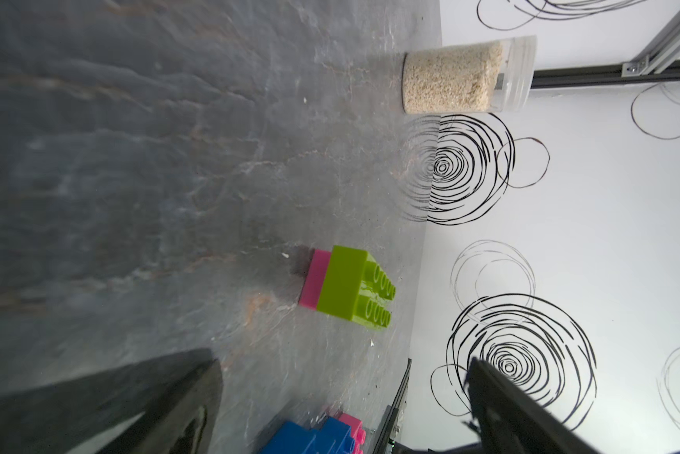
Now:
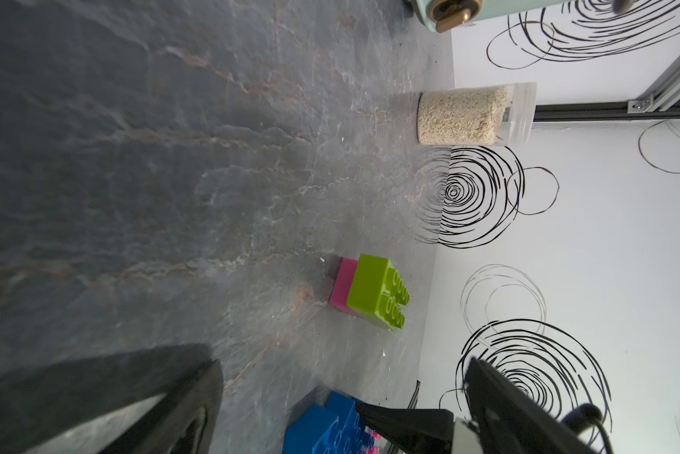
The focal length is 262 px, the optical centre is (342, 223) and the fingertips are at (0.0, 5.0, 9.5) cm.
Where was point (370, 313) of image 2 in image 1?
[346, 319]
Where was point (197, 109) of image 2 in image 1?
out of view
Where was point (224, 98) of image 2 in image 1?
[66, 12]
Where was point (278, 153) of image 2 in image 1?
[197, 114]
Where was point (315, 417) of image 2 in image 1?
[289, 435]
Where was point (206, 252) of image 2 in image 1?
[65, 271]
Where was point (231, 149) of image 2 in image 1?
[96, 103]
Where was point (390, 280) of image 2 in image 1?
[370, 276]
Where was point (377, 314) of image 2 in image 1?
[355, 319]
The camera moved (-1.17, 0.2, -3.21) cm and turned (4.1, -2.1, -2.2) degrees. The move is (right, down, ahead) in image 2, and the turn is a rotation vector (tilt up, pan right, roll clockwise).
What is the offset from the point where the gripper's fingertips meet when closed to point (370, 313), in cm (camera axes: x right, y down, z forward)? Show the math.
Match in image 1: (346, 319)
Lens distortion: small
With the camera's turn undone = (346, 319) rotated by (-4.1, 2.1, 2.2) degrees = (352, 341)
Shift in y = 341 - 313 = 28 px
Pixels from centre = 341 - 223 = 118 px
Depth = (focal length * move down - pixels from centre * move ahead) / shift = (262 * 0.2 - 118 * (-3.21)) / 28 = (52.4 - (-378.78)) / 28 = 431.18 / 28 = 15.4 cm
Right of the camera ≈ 1.6 cm
Down from the camera ≈ 4.9 cm
Offset = (right, down, depth) - fingertips = (1.6, 4.9, 15.4) - (0.0, 5.0, 9.5) = (1.6, -0.1, 5.9) cm
Is that point where the fingertips would close? no
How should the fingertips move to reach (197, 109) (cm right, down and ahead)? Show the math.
Match in image 1: out of view, so can't triangulate
Estimated depth ≈ 8.1 cm
Right of the camera ≈ -4.5 cm
Down from the camera ≈ -3.3 cm
Offset = (right, down, depth) - fingertips = (-4.5, -3.3, 8.1) - (0.0, 5.0, 9.5) = (-4.5, -8.3, -1.4) cm
Is that point where the fingertips would close? no
